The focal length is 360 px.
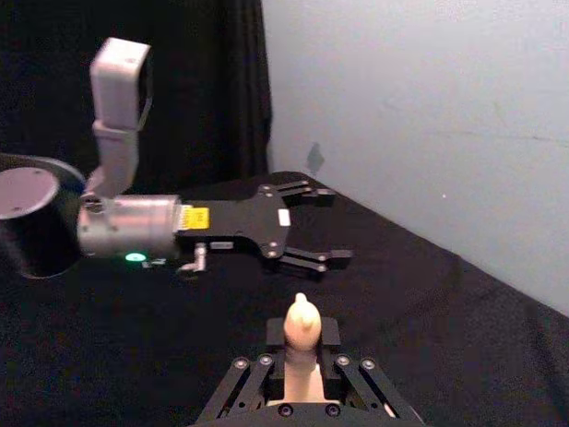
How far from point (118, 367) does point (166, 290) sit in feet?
0.395

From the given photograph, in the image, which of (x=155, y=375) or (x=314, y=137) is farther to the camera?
(x=314, y=137)

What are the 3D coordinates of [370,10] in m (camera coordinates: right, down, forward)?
(0.130, -0.309, 0.549)

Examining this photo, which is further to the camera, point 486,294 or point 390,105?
point 390,105

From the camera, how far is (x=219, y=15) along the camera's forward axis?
0.837 metres

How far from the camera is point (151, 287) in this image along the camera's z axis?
44.6cm

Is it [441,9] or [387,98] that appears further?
[387,98]

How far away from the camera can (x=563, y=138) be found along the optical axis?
1.188 feet

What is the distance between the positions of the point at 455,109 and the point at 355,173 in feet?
0.777

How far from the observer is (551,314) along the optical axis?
15.32 inches

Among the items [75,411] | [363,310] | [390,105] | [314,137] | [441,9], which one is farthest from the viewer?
[314,137]

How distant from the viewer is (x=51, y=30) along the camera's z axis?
2.291 ft

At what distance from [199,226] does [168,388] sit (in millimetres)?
143

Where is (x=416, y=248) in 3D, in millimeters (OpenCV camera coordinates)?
(190, 50, 522)

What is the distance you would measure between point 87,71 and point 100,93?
667 millimetres

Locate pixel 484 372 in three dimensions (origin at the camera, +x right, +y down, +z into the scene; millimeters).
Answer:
(180, 143, 324)

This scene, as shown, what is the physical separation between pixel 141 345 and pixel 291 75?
63.3cm

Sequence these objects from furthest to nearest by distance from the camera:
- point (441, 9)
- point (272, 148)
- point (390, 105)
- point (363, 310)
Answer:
point (272, 148) > point (390, 105) > point (441, 9) > point (363, 310)

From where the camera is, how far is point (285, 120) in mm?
865

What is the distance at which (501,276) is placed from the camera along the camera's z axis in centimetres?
45.6

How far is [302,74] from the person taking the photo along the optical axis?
0.750 metres

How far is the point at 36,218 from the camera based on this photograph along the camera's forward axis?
27.1 cm

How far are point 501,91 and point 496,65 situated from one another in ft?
0.098
